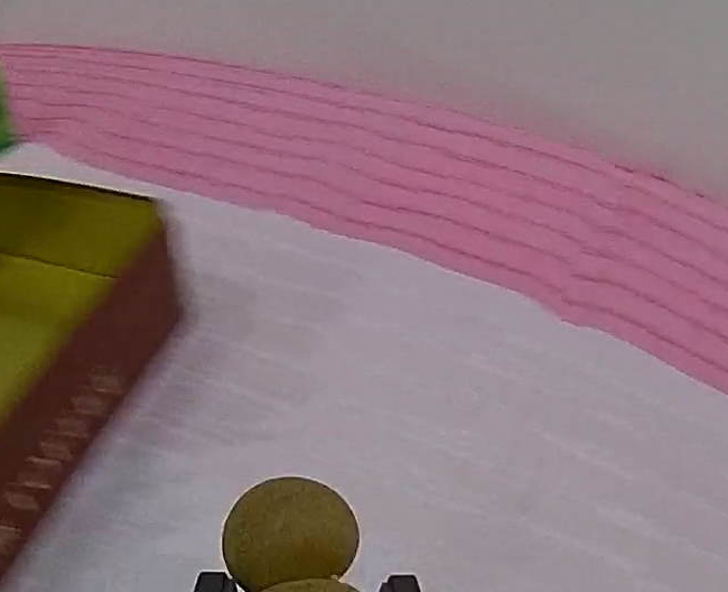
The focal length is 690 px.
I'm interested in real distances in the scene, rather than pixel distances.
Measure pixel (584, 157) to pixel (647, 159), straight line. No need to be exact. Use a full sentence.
The distance separating pixel (584, 157) and pixel (647, 159) is roughly 4 cm.
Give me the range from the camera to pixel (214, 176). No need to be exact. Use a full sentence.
The camera sees pixel (214, 176) at a depth of 35 cm.
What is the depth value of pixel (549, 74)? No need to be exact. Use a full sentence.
The distance from the camera to pixel (549, 74) comes out to 37 cm.
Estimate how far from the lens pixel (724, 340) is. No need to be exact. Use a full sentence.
Pixel (724, 340) sits 28 cm from the camera.
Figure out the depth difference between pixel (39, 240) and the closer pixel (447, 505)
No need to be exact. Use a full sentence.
The additional distance from the camera to pixel (39, 240), beyond pixel (447, 505), is 8 cm.
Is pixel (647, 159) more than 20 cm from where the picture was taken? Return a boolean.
True
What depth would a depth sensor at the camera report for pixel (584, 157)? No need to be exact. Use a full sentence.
The camera is separated from pixel (584, 157) by 37 cm.
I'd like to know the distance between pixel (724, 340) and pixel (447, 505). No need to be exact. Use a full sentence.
As the crow flies, pixel (724, 340) to pixel (447, 505) is 16 cm.
